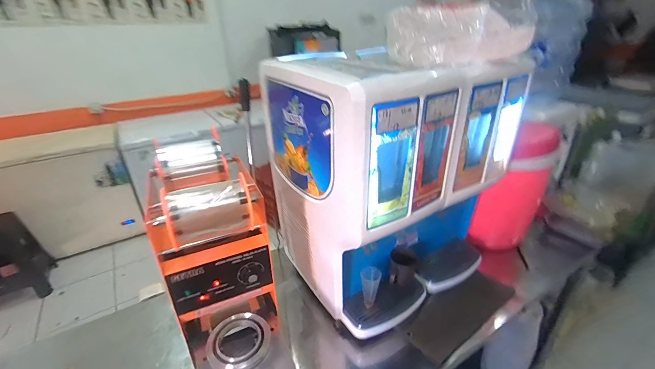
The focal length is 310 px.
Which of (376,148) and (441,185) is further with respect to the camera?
(441,185)

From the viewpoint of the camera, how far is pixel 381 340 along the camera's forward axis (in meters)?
0.872

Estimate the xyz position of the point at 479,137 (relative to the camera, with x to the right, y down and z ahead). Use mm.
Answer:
(372, -115, 745)

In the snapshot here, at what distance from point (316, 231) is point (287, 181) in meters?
0.167

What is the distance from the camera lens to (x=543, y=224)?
48.28 inches

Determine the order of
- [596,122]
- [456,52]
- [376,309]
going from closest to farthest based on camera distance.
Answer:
1. [456,52]
2. [376,309]
3. [596,122]

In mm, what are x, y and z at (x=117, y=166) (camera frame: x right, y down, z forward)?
(-1573, -134, 2340)

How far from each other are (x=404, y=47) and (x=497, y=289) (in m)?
0.921

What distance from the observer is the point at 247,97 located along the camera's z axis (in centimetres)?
74.2

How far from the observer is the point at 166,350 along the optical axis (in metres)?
0.867

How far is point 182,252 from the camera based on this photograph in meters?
0.606

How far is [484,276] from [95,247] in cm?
255.4

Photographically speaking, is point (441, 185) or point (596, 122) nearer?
point (441, 185)

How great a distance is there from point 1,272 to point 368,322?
8.188ft

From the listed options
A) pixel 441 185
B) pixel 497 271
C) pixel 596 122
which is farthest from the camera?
pixel 596 122

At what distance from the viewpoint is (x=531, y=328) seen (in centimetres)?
113.5

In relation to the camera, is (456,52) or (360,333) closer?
(456,52)

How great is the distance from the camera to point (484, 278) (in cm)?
111.1

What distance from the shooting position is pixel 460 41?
645 millimetres

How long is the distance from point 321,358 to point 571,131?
4.753 feet

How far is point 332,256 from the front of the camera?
30.53 inches

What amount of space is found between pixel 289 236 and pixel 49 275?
7.013 feet

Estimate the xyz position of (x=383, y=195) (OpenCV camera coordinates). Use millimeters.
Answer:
(114, 22, 626)
